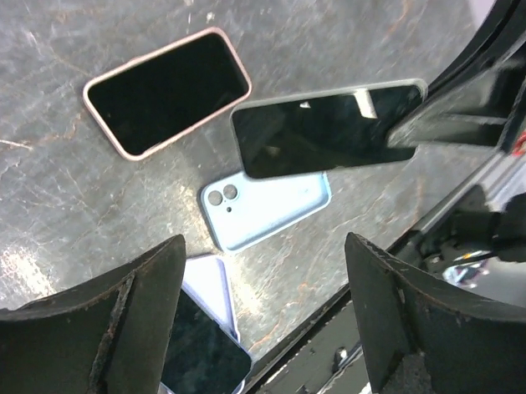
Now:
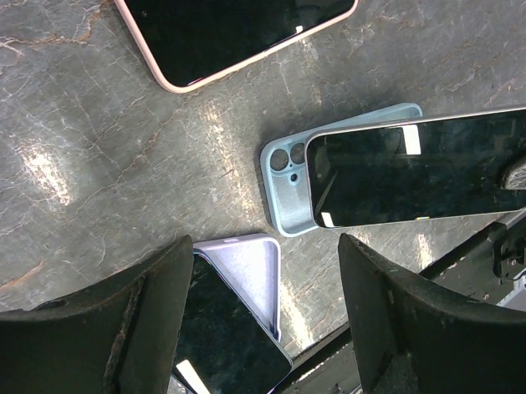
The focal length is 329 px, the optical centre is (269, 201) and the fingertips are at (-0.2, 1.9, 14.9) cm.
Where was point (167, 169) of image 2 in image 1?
[133, 213]
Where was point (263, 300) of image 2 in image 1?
[221, 310]
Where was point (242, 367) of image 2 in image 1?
[210, 365]
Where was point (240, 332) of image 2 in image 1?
[203, 332]
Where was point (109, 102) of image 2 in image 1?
[89, 172]
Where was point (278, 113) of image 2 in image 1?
[209, 166]
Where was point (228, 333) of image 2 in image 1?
[193, 334]
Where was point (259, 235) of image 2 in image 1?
[209, 255]
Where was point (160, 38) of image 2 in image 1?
[121, 128]
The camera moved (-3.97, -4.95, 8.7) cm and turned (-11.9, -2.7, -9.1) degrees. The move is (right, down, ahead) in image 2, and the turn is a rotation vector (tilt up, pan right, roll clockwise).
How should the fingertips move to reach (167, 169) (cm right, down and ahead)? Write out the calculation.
In image 1: (133, 213)
Lens distortion: small
Without the rotation = (133, 213) rotated by (11.9, 2.7, 9.1) degrees = (153, 124)
Shift in y = 124 − 169 = -45 px
Pixels from centre = 124 − 201 = -77 px
Depth = (focal length × move down − pixels from centre × move ahead) ÷ shift = (329 × (-4.95) − (-77) × 8.7) ÷ (-45) = (-1628.55 − (-669.9)) ÷ (-45) = -958.65 ÷ (-45) = 21.3 cm
Right of the camera = (x − centre x) × depth ÷ focal length = (167 − 269) × 21.3 ÷ 329 = -6.6 cm
Down from the camera = (y − centre y) × depth ÷ focal length = (169 − 201) × 21.3 ÷ 329 = -2.1 cm
Offset = (right, down, depth) − fingertips = (-6.6, -2.1, 21.3) − (-0.2, 1.9, 14.9) = (-6.4, -4.0, 6.4) cm
Between the fingers? no
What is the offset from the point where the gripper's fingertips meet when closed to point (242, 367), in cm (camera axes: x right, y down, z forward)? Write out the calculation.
In image 1: (210, 365)
Lens distortion: small
Without the rotation = (210, 365) rotated by (11.9, 2.7, 9.1) degrees = (212, 277)
Shift in y = 277 − 367 = -90 px
Pixels from centre = 277 − 201 = 76 px
Depth = (focal length × move down − pixels from centre × move ahead) ÷ shift = (329 × (-4.95) − 76 × 8.7) ÷ (-90) = (-1628.55 − 661.2) ÷ (-90) = -2289.75 ÷ (-90) = 25.4 cm
Right of the camera = (x − centre x) × depth ÷ focal length = (242 − 269) × 25.4 ÷ 329 = -2.1 cm
Down from the camera = (y − centre y) × depth ÷ focal length = (367 − 201) × 25.4 ÷ 329 = 12.8 cm
Offset = (right, down, depth) − fingertips = (-2.1, 12.8, 25.4) − (-0.2, 1.9, 14.9) = (-1.9, 10.9, 10.5) cm
Between the fingers? no
